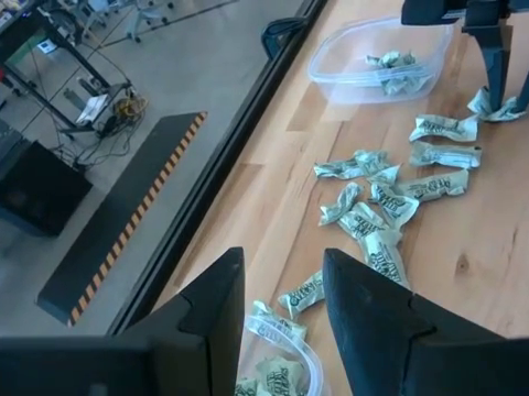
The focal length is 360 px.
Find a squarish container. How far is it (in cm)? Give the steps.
Position in the image: (351, 80)
Endpoints: (309, 63), (444, 58)
Span in the image = √((444 - 309)² + (63 - 58)²) = 135 px
Real span ≈ 15.0 cm
Distance from the camera = focal length × real span / span in the image = 360 × 15.0 / 135 = 40.0 cm
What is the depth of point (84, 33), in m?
3.750
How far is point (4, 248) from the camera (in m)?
2.713
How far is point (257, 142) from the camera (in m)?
0.466
